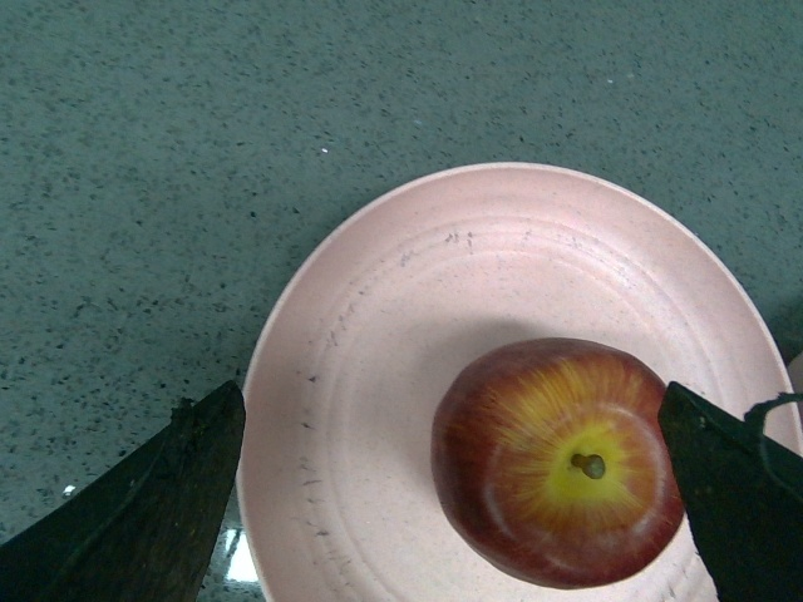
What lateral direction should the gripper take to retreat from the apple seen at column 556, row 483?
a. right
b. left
b.
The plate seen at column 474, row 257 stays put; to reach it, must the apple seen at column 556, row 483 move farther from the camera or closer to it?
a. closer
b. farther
b.
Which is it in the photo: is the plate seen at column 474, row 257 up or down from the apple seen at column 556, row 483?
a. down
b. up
b.
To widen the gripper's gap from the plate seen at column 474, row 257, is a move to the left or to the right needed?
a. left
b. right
a.
